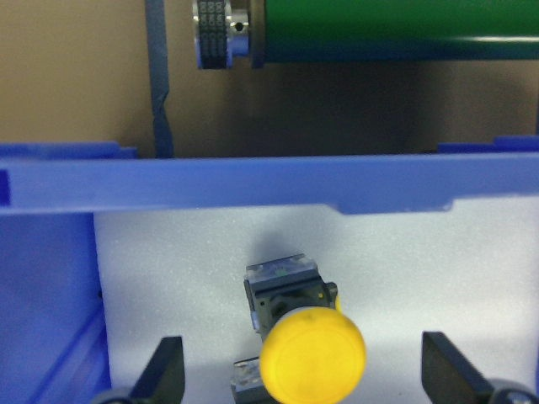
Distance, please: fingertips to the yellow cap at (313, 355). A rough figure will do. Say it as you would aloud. two centimetres
